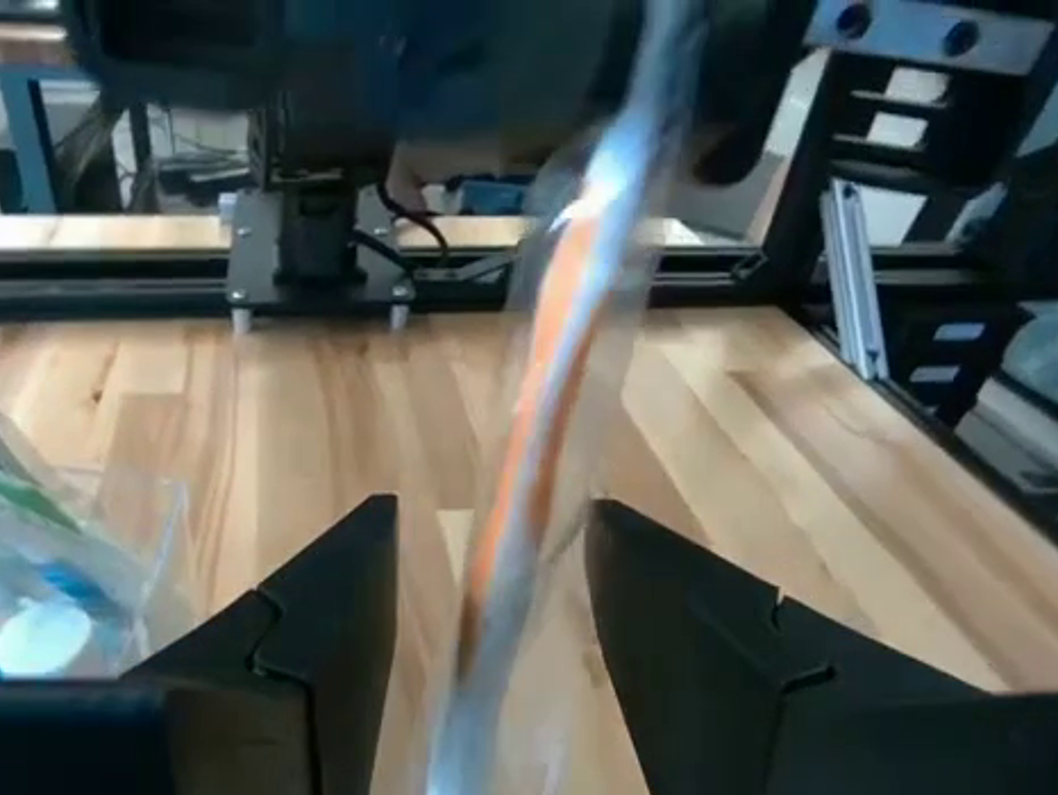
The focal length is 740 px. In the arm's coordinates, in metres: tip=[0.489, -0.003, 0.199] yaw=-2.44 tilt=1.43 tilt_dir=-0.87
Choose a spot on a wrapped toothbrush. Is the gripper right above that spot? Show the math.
Wrapped toothbrush: at (552, 409)
Spot straight below the gripper: (499, 543)
Error right in the image ~ 0.003 m
Error up in the image ~ -0.014 m (measured parallel to the ground, though from here the point appears above the landing spot)
Image right, in the arm's axes = (cos(yaw), sin(yaw)) = (cos(-2.44), sin(-2.44)) = (-0.764, -0.645)
Image up, in the arm's axes = (-sin(yaw), cos(yaw)) = (0.645, -0.764)
Move = error right * image right + error up * image up = 0.003 * (-0.764, -0.645) + (-0.014) * (0.645, -0.764) = (-0.011, 0.009) m
Target = tip + move = (0.489, -0.003) + (-0.011, 0.009) = (0.478, 0.006) m
Length of the move = sqrt((-0.011)**2 + 0.009**2) = 0.014 m
Lined up (within 0.02 m)? 0.014 < 0.02, so yes
